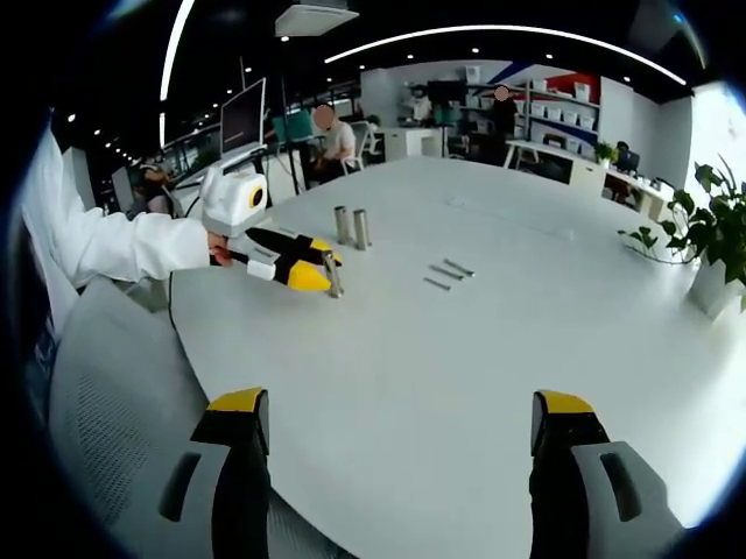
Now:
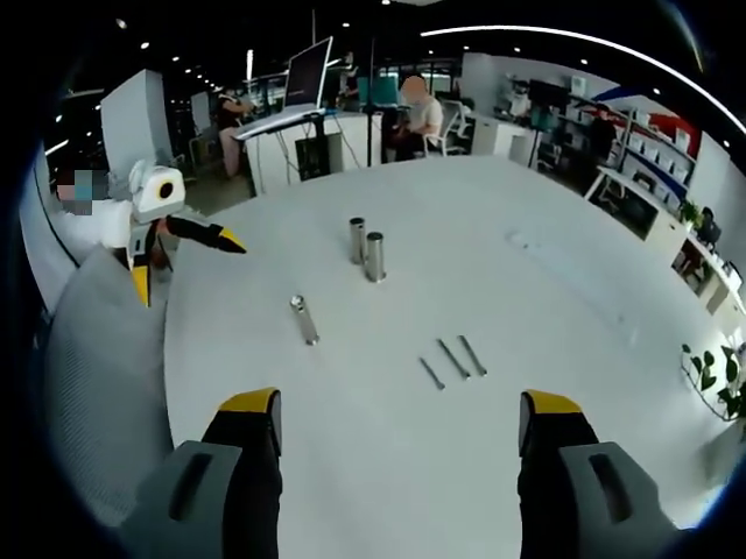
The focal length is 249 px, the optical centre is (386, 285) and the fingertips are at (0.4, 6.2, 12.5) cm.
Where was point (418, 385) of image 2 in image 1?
[428, 292]
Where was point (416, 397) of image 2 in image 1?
[430, 300]
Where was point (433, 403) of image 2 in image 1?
[443, 301]
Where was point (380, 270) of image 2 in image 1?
[367, 241]
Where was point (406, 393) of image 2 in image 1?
[425, 298]
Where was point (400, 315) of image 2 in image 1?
[395, 261]
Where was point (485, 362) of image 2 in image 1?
[469, 269]
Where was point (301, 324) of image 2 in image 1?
[330, 279]
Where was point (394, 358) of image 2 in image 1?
[404, 284]
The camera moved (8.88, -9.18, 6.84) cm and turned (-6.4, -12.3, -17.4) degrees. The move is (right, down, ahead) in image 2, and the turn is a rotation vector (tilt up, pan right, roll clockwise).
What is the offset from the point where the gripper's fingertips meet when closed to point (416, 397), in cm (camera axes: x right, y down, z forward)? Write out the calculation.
Match in image 1: (430, 300)
Lens distortion: too large to triangulate
Depth ≈ 21.0 cm
Right of the camera ≈ 2.7 cm
Down from the camera ≈ 10.3 cm
From the fingertips = (right, down, depth) - fingertips = (2.7, 10.3, 21.0) - (0.4, 6.2, 12.5) = (2.3, 4.1, 8.5) cm
Would the fingertips close on that exact spot? no
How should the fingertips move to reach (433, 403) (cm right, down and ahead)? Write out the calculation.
Match in image 1: (443, 301)
Lens distortion: too large to triangulate
Depth ≈ 20.6 cm
Right of the camera ≈ 4.2 cm
Down from the camera ≈ 10.8 cm
From the fingertips = (right, down, depth) - fingertips = (4.2, 10.8, 20.6) - (0.4, 6.2, 12.5) = (3.8, 4.6, 8.1) cm
Would the fingertips close on that exact spot? no
